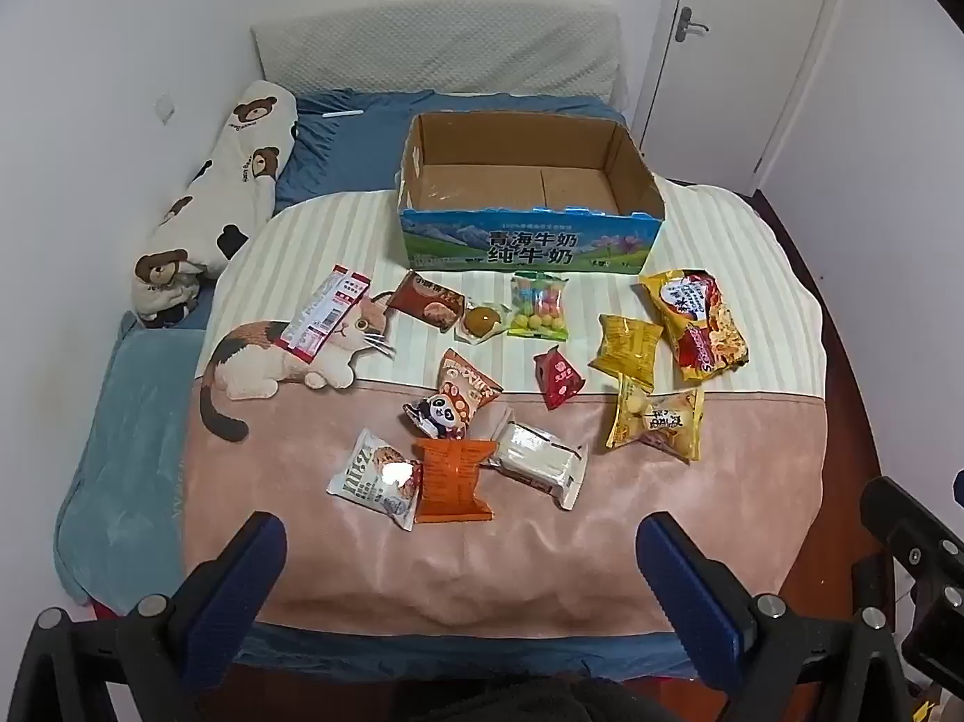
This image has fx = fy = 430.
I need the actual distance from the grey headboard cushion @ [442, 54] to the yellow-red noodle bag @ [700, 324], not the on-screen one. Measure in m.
~1.485 metres
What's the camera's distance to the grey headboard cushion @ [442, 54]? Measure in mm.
Approximately 1265 millimetres.
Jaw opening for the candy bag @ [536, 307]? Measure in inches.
Around 2.6 inches, I'd say.
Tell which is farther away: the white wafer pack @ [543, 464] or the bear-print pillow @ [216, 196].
That would be the bear-print pillow.
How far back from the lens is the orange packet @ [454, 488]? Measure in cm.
Somewhere near 44.4 centimetres.
